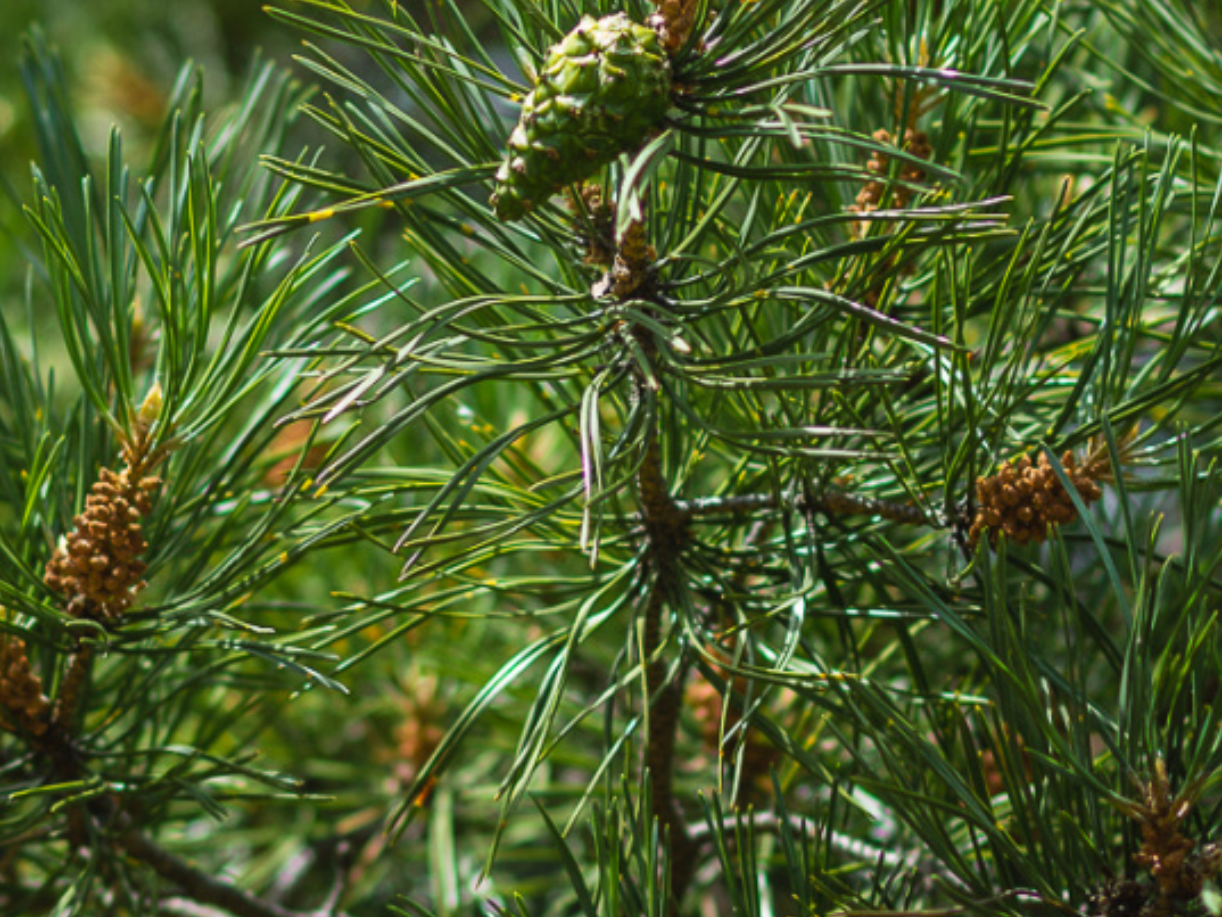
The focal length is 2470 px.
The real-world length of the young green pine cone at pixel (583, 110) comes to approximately 36 mm.
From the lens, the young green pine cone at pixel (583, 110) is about 366 mm away.
